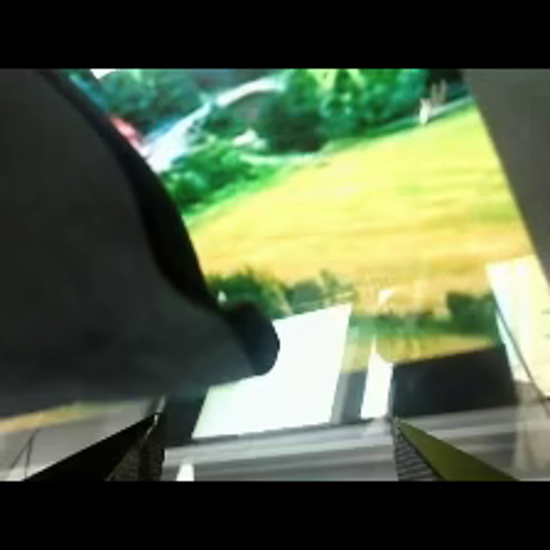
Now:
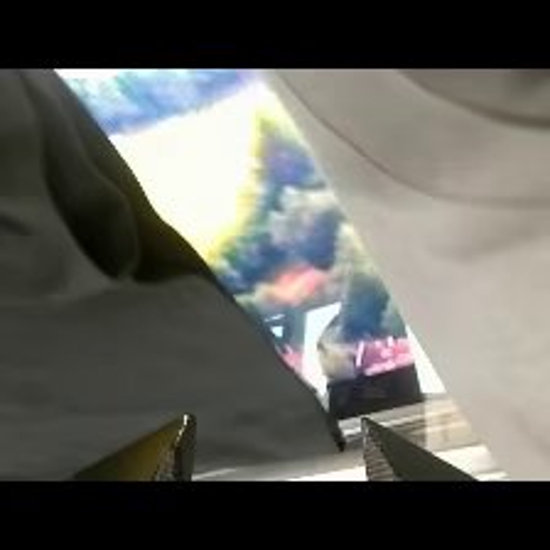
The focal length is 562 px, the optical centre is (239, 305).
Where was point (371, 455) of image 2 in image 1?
on the gripper
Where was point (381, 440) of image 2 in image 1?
on the gripper
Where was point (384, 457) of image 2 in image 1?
on the gripper
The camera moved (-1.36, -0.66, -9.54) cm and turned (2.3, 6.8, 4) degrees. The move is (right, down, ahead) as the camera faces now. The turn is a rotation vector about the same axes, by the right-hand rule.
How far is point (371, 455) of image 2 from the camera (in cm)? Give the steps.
In image 1: it moves with the camera, so can't triangulate
Depth: about 17.9 cm
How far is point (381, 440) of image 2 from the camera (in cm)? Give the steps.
In image 1: it moves with the camera, so can't triangulate
Depth: about 17.1 cm
